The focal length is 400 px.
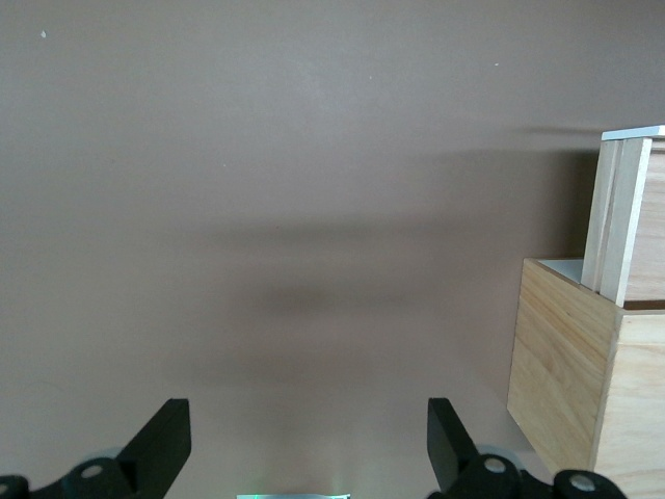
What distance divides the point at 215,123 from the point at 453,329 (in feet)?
1.48

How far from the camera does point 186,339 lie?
60.7 centimetres

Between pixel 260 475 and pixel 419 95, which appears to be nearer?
pixel 419 95

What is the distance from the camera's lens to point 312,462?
675 millimetres

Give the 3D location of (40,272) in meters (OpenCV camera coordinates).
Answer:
(-0.426, 0.027, 0.575)

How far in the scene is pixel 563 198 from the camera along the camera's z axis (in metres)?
0.56

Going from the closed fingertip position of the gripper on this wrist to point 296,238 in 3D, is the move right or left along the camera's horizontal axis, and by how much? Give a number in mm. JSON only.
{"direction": "left", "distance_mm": 45}

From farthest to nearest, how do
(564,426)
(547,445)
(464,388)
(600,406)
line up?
1. (464,388)
2. (547,445)
3. (564,426)
4. (600,406)

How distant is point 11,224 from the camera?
0.55m

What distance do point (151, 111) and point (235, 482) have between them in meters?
0.60

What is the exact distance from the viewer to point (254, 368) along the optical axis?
62.3 centimetres

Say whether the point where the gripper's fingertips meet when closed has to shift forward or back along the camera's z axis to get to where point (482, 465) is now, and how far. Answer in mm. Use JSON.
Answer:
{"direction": "back", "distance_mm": 60}

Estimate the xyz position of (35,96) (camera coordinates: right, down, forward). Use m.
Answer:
(-0.384, -0.202, 0.511)

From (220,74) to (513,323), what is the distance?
0.55 metres

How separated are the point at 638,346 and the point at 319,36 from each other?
496 mm

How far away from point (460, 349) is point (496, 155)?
29.4 centimetres

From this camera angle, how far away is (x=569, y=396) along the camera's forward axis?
1.555ft

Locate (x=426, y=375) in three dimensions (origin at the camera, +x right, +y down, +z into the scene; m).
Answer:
(0.143, 0.192, 0.633)

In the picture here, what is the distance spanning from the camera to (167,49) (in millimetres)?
500

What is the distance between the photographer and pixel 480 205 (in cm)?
56.4

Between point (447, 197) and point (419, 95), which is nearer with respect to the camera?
point (419, 95)

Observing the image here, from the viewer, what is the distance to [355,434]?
66.0cm

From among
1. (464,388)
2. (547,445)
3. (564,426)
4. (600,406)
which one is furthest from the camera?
(464,388)

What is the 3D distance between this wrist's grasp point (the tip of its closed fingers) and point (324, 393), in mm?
499

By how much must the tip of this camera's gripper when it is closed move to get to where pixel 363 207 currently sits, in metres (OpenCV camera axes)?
(0.048, -0.127, 0.396)

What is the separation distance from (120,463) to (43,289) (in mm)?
595

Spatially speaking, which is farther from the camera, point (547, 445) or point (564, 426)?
point (547, 445)
